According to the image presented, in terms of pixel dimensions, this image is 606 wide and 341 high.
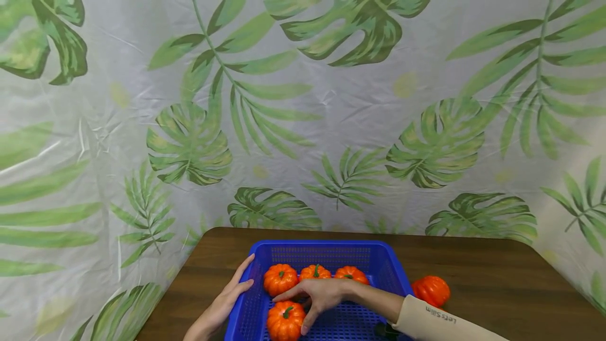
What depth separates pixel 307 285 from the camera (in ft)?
1.494

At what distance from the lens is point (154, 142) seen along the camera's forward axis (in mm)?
549

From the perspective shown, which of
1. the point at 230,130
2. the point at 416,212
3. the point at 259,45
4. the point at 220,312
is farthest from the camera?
the point at 416,212

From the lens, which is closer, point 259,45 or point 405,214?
point 259,45

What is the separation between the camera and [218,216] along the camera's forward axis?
0.756m

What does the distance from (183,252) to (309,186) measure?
421 millimetres

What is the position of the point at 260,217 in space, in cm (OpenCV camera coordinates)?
(-12.4, 16.3, 73.7)

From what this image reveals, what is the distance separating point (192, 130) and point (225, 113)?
0.095 metres

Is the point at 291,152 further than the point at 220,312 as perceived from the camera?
Yes

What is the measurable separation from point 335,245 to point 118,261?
1.478ft

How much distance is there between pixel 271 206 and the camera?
70.1 cm

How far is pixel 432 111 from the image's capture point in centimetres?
51.7

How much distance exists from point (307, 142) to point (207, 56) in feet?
0.975

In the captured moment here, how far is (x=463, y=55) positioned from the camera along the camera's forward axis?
44.6 cm

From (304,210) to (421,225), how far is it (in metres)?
0.361

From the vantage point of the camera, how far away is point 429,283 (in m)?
0.501

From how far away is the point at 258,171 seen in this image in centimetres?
63.0

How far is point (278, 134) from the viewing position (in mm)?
561

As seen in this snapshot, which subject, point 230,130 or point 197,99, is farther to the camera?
point 230,130

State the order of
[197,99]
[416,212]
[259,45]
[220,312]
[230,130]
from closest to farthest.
[220,312]
[259,45]
[197,99]
[230,130]
[416,212]

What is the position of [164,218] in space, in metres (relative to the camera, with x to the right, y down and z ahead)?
(-0.332, 0.128, 0.565)

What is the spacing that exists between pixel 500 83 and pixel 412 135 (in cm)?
18.9

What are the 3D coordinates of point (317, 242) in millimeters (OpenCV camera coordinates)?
(48, 205, 596)
